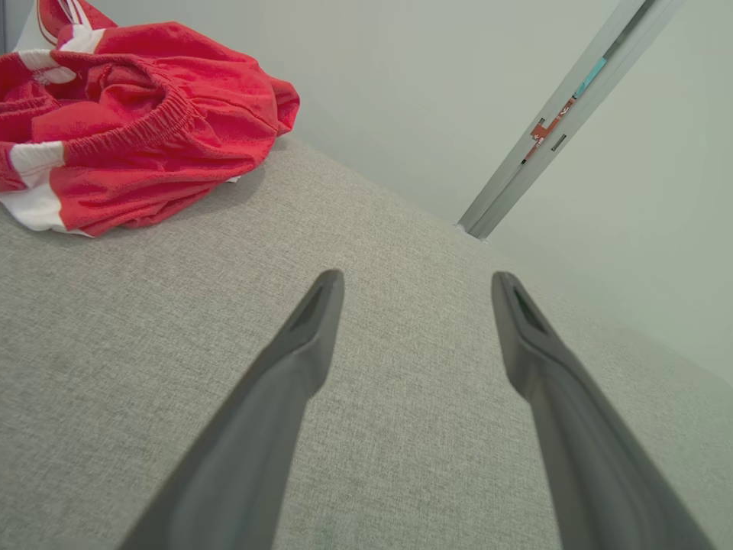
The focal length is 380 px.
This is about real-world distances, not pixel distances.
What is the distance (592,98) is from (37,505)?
791 millimetres

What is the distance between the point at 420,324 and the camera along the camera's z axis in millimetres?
295

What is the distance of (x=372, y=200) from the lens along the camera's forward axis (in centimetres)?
41.6

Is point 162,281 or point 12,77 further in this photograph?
point 12,77

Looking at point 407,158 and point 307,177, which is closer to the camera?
point 307,177

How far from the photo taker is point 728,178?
61.4cm

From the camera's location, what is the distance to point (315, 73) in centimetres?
66.5

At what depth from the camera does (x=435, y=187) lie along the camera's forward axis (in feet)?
2.449

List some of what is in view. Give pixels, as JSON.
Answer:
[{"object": "red garment", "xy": [124, 123]}]

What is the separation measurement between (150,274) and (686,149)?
0.834 m

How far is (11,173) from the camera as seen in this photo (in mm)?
200

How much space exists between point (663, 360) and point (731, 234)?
442 mm

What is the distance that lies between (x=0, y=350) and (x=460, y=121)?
67.2 centimetres

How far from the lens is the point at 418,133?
2.264 feet

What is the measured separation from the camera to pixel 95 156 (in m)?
0.217

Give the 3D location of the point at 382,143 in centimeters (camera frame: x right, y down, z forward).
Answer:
(3.1, -25.6, 71.5)

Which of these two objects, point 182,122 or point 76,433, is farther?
point 182,122

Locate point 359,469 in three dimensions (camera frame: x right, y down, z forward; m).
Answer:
(-0.003, 0.104, 0.203)
